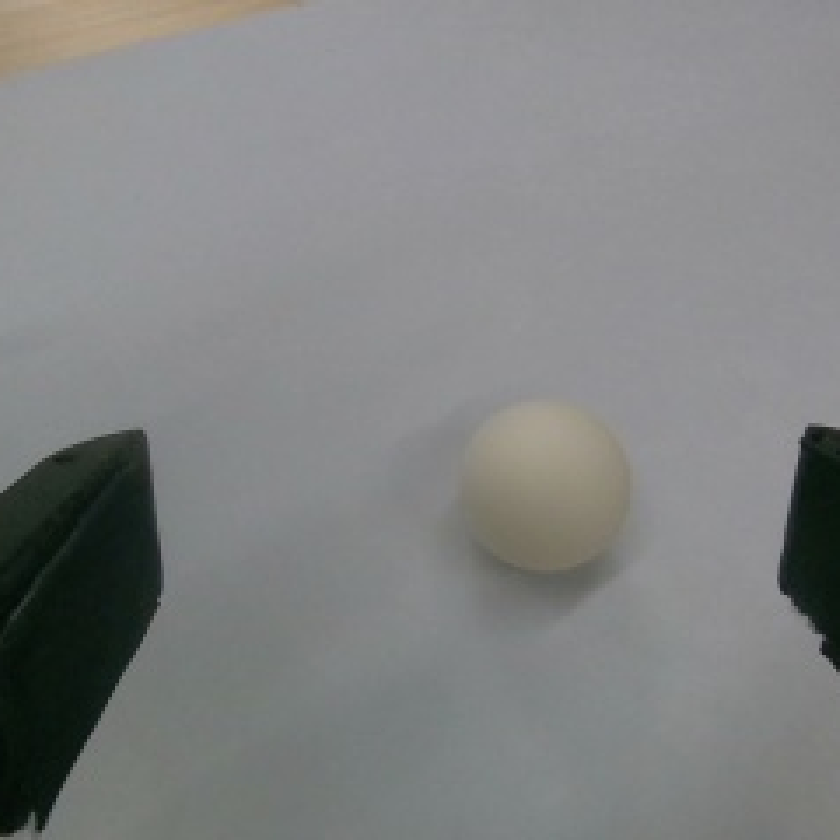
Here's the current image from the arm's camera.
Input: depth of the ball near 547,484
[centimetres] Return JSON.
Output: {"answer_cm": 16.4}
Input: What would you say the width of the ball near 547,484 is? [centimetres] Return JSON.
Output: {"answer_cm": 3.8}
